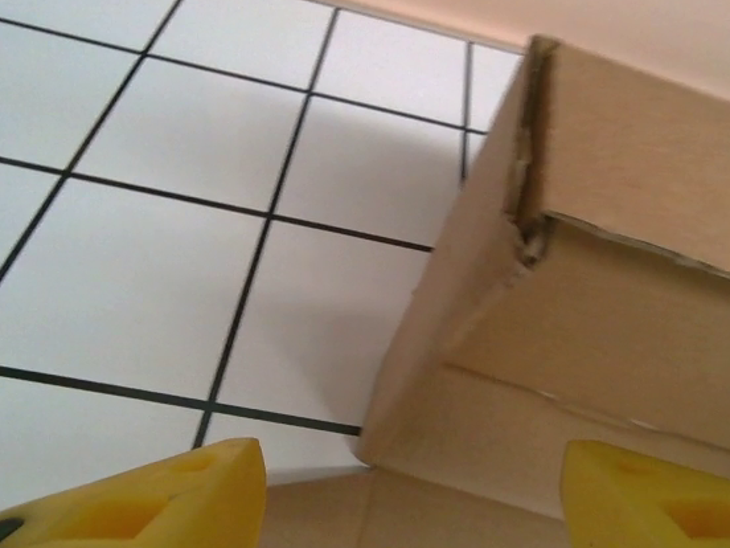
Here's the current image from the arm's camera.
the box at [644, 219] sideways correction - 36 mm right
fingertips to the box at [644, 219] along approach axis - 8 mm
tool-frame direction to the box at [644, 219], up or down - up
